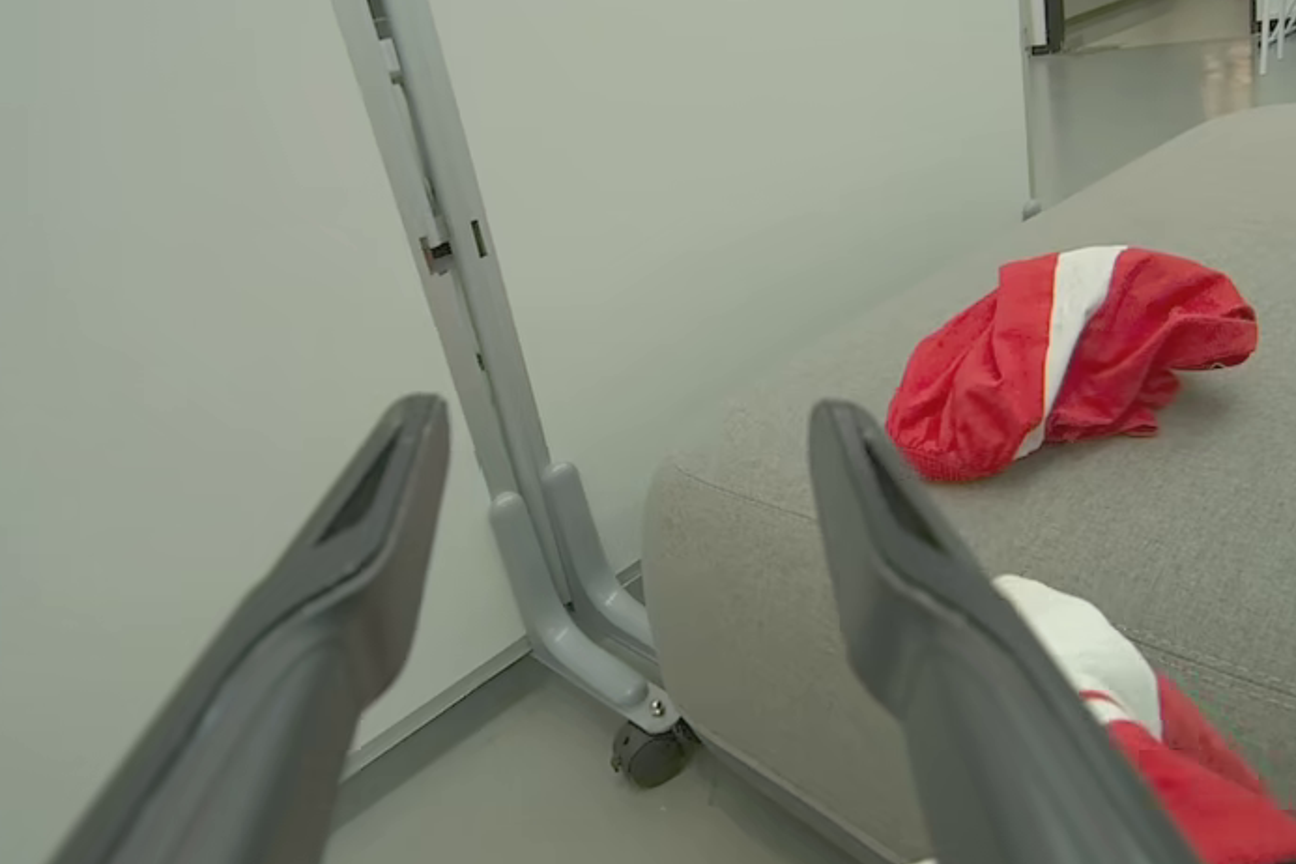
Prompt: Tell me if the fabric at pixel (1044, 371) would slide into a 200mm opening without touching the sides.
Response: Yes

